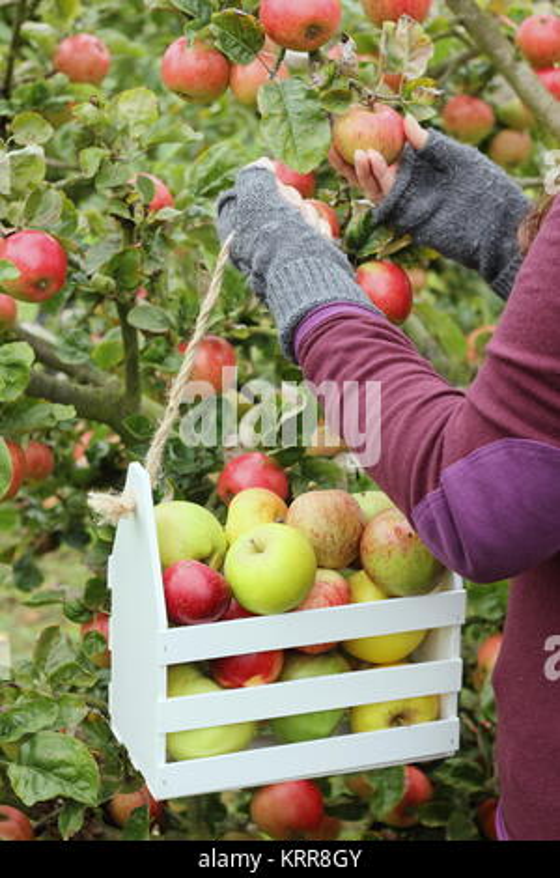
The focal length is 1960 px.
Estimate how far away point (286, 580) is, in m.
1.506
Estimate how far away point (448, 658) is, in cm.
159.0
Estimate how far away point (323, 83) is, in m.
1.733
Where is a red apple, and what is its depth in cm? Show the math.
Location: (325, 598)
Edge pixels: (312, 654), (333, 570)
Size in the image = sqrt((333 - 312)**2 + (654 - 570)**2) = 87 px
Physical size ~ 6.9 cm
Depth = focal length * physical size / size in the image = 1960 * 6.9 / 87 = 155.4 cm
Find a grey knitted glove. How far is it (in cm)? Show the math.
Location: (282, 253)
Edge pixels: (236, 182), (320, 305)
Size in the image = sqrt((320 - 236)**2 + (305 - 182)**2) = 149 px
Physical size ~ 11.7 cm
Depth = focal length * physical size / size in the image = 1960 * 11.7 / 149 = 153.9 cm
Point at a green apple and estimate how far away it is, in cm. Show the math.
Location: (202, 736)
Edge pixels: (172, 665), (221, 753)
Size in the image = sqrt((221 - 172)**2 + (753 - 665)**2) = 101 px
Physical size ~ 7.7 cm
Depth = focal length * physical size / size in the image = 1960 * 7.7 / 101 = 149.4 cm
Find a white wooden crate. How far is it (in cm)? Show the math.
Location: (273, 699)
Edge pixels: (112, 654), (456, 703)
Size in the image = sqrt((456 - 112)**2 + (703 - 654)**2) = 347 px
Physical size ~ 27.1 cm
Depth = focal length * physical size / size in the image = 1960 * 27.1 / 347 = 153.1 cm
